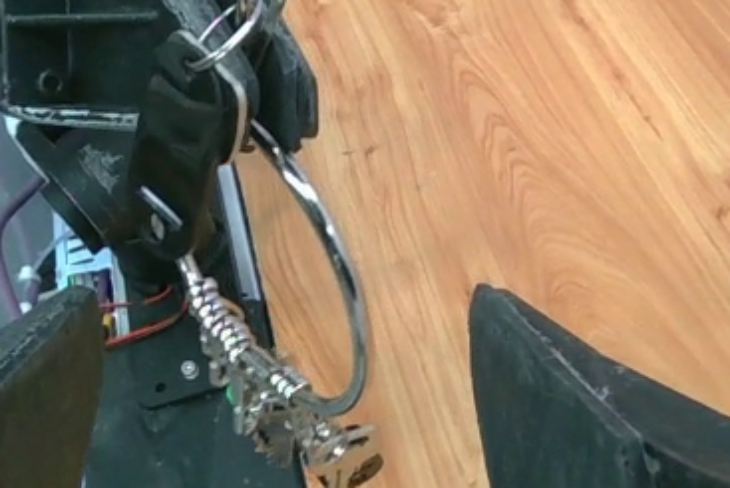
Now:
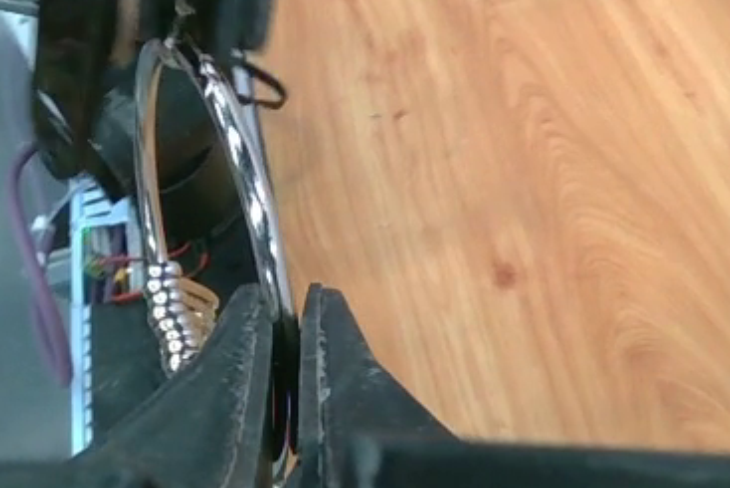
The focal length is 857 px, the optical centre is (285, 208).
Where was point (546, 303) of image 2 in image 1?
hidden
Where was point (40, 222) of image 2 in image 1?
[27, 271]
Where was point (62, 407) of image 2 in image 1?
hidden
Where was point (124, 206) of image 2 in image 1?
[106, 253]
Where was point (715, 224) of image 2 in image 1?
[676, 242]
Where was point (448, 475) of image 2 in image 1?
on the gripper
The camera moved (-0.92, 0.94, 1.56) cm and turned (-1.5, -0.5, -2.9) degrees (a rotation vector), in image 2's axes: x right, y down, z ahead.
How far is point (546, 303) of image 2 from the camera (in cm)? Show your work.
Same point in image 1: hidden, so can't triangulate
Depth ≈ 44.4 cm
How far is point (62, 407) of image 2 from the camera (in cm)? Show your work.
Same point in image 1: hidden, so can't triangulate
Depth ≈ 47.5 cm
